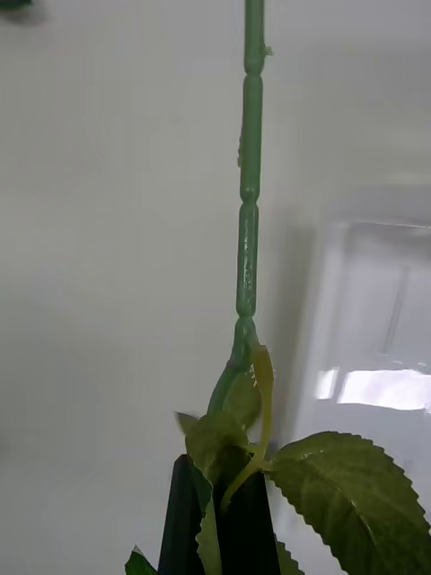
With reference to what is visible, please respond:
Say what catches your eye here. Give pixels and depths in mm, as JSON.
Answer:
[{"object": "leafy green stem", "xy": [249, 180], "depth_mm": 259}]

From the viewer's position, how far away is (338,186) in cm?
25.8

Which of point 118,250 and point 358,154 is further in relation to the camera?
point 118,250

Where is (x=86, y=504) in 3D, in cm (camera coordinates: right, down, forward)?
(-13.2, 22.9, 37.1)

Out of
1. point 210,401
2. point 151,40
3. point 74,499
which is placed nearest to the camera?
point 151,40

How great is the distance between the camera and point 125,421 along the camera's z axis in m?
0.335

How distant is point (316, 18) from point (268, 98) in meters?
0.055

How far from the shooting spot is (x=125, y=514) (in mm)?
372

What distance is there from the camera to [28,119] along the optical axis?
0.839ft

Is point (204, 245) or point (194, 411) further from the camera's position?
point (194, 411)

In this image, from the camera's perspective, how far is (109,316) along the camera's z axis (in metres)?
0.301

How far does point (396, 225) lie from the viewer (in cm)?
26.0

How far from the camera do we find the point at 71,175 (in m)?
0.266

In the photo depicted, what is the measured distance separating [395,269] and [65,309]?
271 millimetres

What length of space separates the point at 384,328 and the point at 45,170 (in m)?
0.294

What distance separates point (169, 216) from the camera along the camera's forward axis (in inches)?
10.71

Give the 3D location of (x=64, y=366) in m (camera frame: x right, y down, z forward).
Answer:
(-0.133, 0.070, 0.319)

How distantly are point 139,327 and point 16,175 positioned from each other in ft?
0.501
